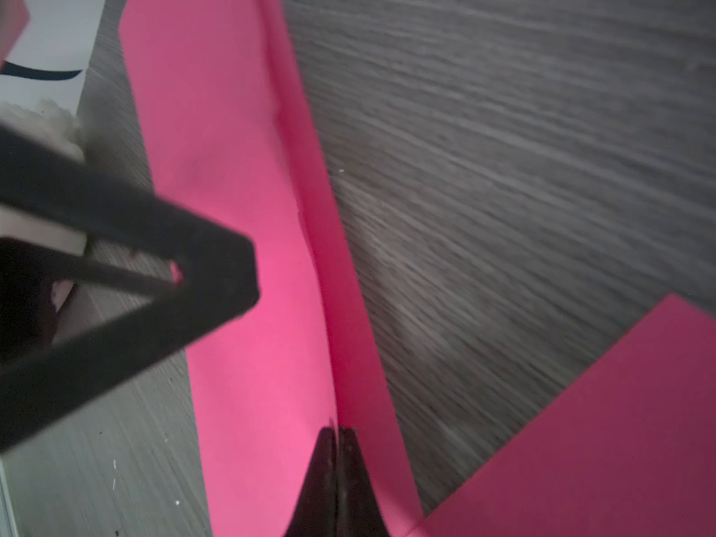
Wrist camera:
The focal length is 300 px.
The left/right gap between the gripper fingers and the larger pink sheet at (628, 442) measures 6 cm to the right.
The larger pink sheet at (628, 442) is at a depth of 7 cm.
